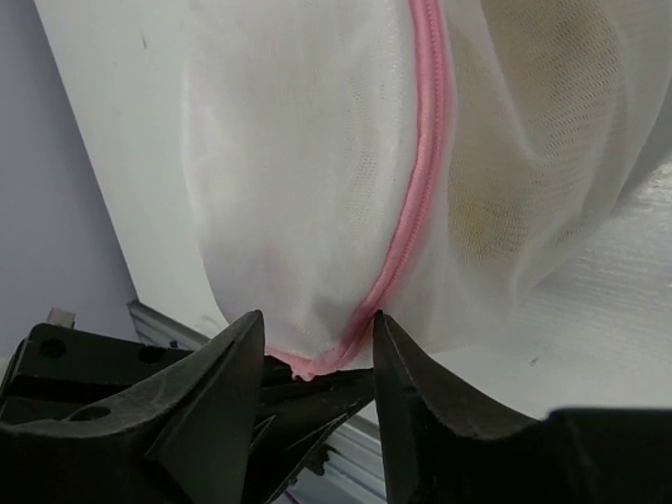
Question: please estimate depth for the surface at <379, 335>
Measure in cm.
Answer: 13cm

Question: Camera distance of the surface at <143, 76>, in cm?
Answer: 44cm

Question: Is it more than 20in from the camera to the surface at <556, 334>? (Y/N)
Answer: N

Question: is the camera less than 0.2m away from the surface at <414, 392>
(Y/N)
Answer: Y

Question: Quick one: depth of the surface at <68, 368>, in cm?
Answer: 16cm

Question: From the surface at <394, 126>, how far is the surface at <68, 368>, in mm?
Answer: 132mm

